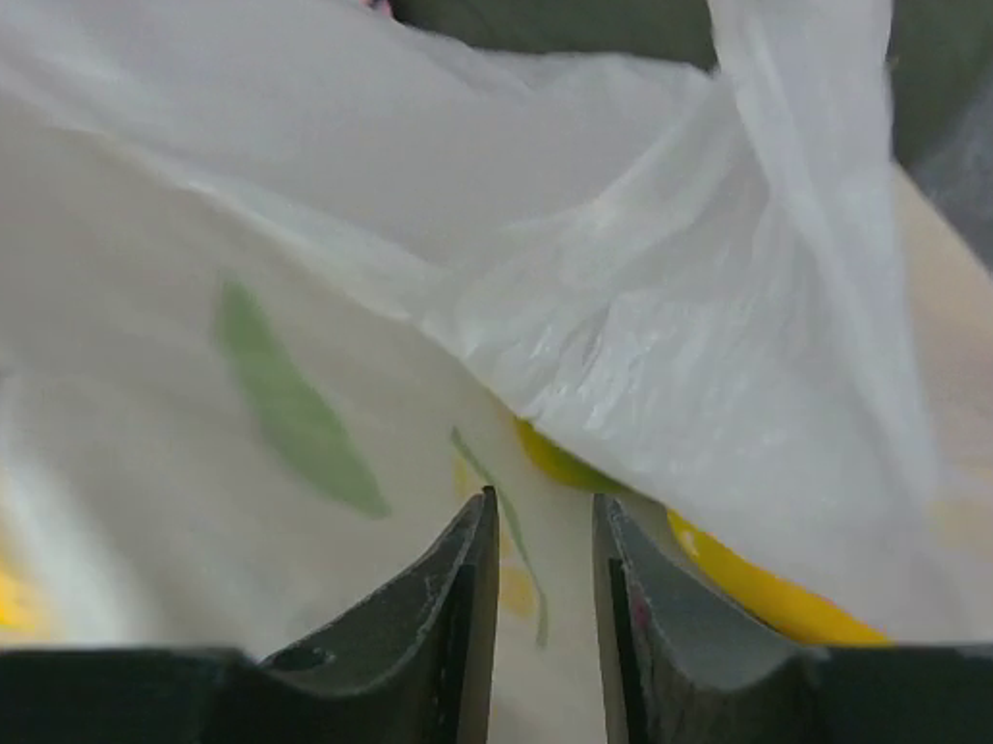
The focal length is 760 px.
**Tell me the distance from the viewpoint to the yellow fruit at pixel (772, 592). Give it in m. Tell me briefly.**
Its depth is about 0.268 meters.

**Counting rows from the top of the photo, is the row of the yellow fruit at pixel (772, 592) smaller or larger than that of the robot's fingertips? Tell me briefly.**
The row number is larger for the yellow fruit at pixel (772, 592).

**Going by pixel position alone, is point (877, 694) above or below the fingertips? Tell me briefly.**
In the picture, point (877, 694) is below the fingertips.

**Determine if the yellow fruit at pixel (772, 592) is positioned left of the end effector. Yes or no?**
no

